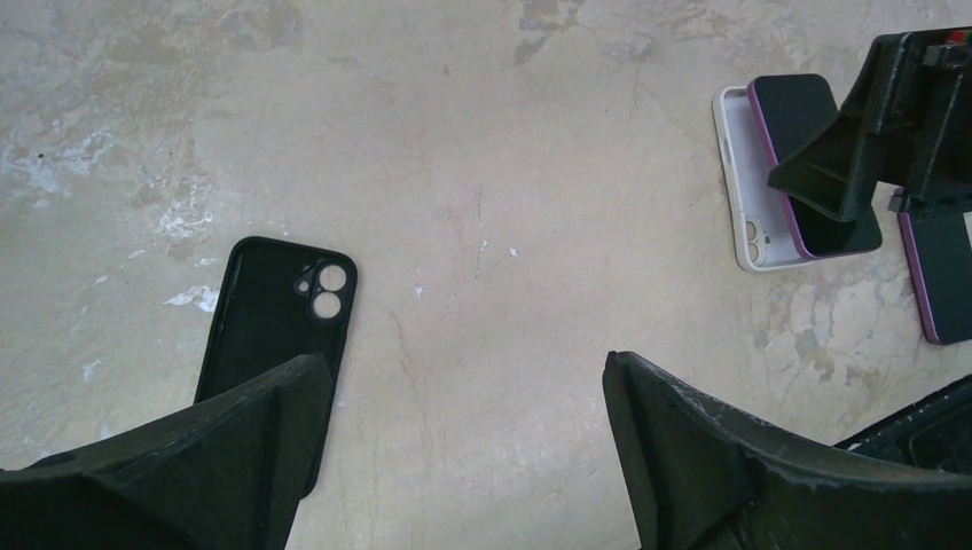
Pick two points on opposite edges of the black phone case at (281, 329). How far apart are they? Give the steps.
Physical span ~ 7.7 cm
Endpoints: (214, 316), (344, 343)
Apparent span = sqrt((344 - 214)**2 + (343 - 316)**2) = 133 px
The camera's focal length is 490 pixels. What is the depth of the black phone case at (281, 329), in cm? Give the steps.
Depth = focal length * physical span / apparent span = 490 * 7.7 / 133 = 28.4 cm
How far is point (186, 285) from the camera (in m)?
0.291
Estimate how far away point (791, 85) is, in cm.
37.9
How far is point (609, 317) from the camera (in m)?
0.360
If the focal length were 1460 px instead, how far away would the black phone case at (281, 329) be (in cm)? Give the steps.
Depth = focal length * physical span / apparent span = 1460 * 7.7 / 133 = 84.5 cm
